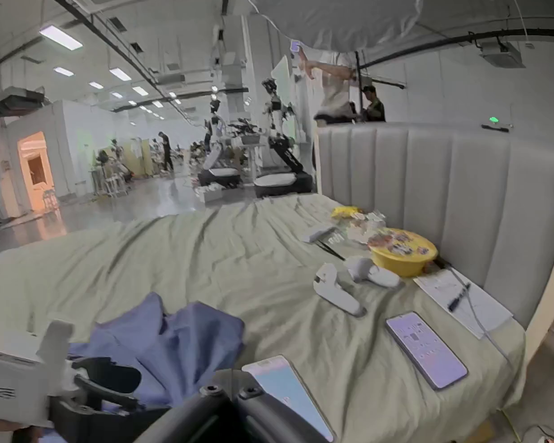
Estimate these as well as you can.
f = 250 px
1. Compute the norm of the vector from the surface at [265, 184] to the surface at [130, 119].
6.04 m.
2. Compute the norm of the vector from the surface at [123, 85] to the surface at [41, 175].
3.60 m.
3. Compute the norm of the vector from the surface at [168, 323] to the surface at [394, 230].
0.62 m.
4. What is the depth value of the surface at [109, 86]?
5.92 m.
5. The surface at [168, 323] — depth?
0.41 m.
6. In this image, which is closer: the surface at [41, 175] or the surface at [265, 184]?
The surface at [265, 184].
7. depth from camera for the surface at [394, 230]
0.68 m.
